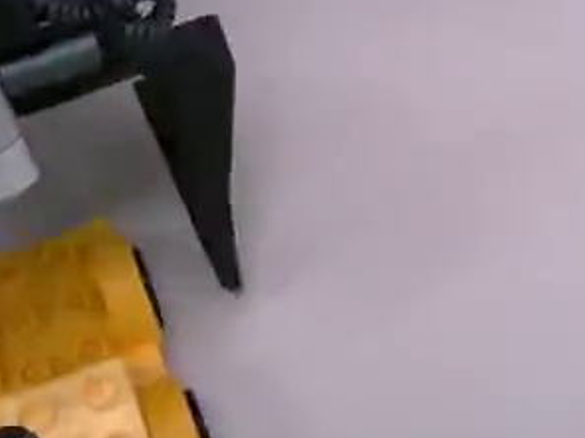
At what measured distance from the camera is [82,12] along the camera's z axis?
205mm

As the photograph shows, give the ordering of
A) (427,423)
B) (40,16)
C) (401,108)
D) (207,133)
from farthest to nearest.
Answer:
1. (401,108)
2. (427,423)
3. (207,133)
4. (40,16)

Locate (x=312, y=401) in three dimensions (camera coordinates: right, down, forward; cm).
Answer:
(0.7, 5.9, 25.7)

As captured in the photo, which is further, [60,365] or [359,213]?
[359,213]

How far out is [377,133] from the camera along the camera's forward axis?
0.973 feet

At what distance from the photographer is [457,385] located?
0.26 m

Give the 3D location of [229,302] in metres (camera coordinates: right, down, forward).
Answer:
(-0.020, 0.028, 0.268)

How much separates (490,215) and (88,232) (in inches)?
5.53

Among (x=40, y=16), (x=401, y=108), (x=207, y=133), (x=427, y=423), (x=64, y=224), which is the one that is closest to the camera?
(x=40, y=16)

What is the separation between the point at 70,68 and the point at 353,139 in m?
0.12

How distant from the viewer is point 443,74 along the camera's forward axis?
0.31 meters

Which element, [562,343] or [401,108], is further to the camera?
[401,108]

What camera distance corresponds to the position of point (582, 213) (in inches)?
11.36

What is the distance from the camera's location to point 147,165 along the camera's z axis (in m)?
0.29

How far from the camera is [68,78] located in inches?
8.07

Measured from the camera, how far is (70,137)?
28.9cm

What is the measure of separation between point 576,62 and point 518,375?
0.456ft

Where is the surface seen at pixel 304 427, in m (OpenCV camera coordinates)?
(0.004, 0.066, 0.253)

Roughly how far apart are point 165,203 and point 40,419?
9.1 cm

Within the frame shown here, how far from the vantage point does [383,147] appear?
294mm

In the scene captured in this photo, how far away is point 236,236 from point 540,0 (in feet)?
0.56

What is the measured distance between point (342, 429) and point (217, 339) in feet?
0.16

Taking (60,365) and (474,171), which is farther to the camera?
(474,171)
